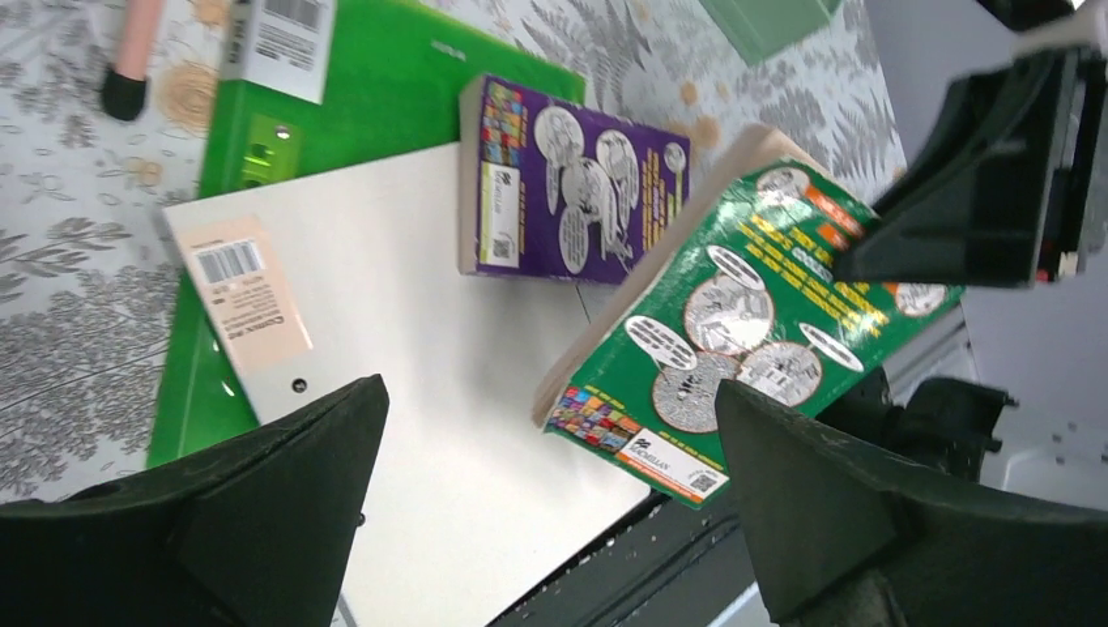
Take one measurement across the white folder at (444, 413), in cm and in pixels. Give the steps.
Actual span: about 30.3 cm
Endpoints: (330, 173), (528, 589)
Span in pixels = sqrt((528 - 330)^2 + (589 - 173)^2) = 461 px
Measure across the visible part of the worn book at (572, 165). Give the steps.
Actual span: about 13.1 cm
Endpoints: (564, 279), (577, 104)
Span in pixels = sqrt((577 - 564)^2 + (279 - 104)^2) = 175 px
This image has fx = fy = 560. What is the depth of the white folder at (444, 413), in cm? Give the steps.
Distance = focal length * actual span / span in pixels = 560 * 30.3 / 461 = 36.8 cm
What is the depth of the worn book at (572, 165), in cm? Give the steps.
Distance = focal length * actual span / span in pixels = 560 * 13.1 / 175 = 41.9 cm
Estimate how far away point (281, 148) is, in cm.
33.0
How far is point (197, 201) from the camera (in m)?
0.288
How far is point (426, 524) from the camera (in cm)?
35.0
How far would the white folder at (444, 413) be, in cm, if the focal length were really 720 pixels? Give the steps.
Distance = focal length * actual span / span in pixels = 720 * 30.3 / 461 = 47.3 cm
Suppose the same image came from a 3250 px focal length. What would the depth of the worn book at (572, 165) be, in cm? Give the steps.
Distance = focal length * actual span / span in pixels = 3250 * 13.1 / 175 = 243.3 cm
